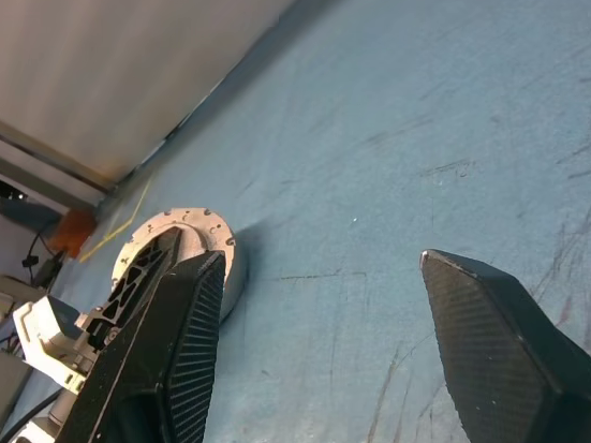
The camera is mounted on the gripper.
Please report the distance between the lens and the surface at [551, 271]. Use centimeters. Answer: 15 centimeters
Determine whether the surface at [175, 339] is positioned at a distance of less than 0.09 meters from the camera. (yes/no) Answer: Yes
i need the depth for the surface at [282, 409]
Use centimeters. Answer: 21 centimeters
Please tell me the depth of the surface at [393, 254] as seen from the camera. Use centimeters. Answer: 21 centimeters
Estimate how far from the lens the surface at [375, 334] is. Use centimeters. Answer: 19 centimeters
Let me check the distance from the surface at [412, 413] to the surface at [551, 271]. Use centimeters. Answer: 7 centimeters
